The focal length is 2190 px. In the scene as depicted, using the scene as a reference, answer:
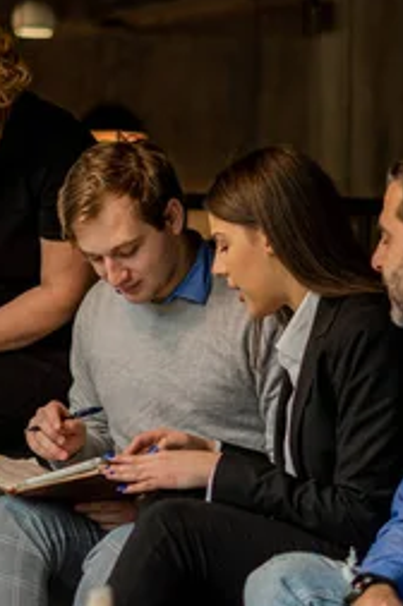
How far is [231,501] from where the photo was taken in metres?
3.85

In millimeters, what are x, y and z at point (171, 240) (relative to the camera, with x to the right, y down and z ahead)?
(-59, -122, 4304)

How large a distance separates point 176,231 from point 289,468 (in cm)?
60

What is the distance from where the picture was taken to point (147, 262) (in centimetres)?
427

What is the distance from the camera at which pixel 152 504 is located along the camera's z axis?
3.86 m

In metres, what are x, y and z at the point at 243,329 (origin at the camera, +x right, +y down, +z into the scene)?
(0.08, 0.05, 4.27)

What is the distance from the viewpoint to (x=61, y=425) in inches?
175

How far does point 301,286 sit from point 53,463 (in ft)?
2.60

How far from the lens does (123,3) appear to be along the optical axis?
618 inches

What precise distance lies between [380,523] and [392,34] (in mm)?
11644

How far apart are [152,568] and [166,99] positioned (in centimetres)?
1305

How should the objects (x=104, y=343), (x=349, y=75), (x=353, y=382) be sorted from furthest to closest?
1. (x=349, y=75)
2. (x=104, y=343)
3. (x=353, y=382)

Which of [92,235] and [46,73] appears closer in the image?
[92,235]

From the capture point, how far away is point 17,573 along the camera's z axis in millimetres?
4299

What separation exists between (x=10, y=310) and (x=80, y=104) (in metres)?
11.8

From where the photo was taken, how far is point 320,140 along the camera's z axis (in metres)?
15.9

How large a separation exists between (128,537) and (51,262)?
39.3 inches

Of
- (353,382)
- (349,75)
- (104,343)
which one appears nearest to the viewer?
(353,382)

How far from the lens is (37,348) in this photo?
489 cm

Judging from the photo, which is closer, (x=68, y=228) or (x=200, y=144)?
(x=68, y=228)

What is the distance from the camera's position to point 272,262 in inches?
156

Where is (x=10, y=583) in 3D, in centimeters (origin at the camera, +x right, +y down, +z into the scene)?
(-37, 54, 430)
